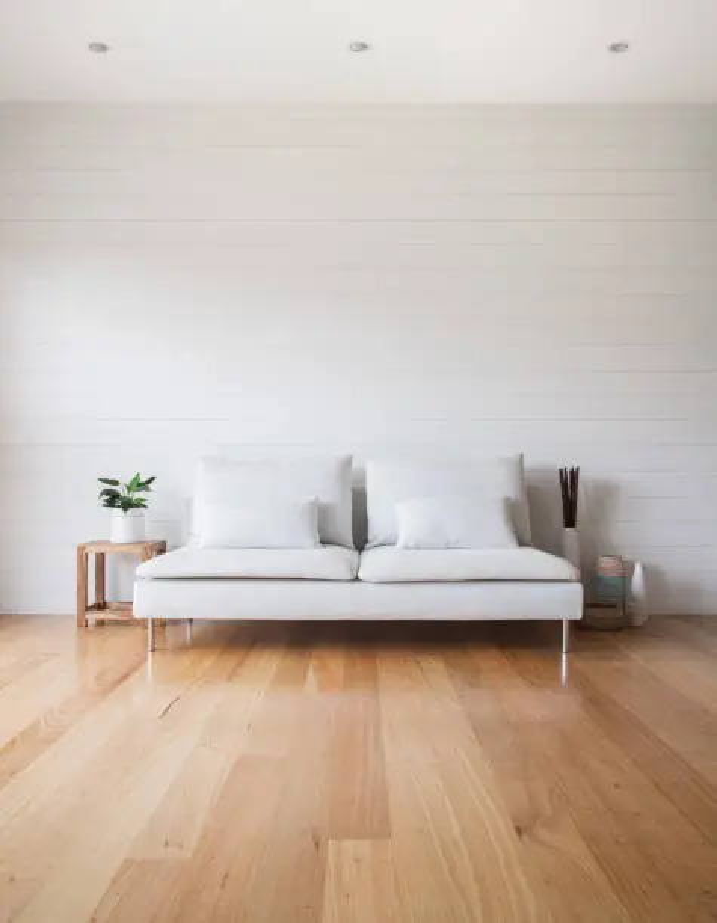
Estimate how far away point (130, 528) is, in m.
4.762
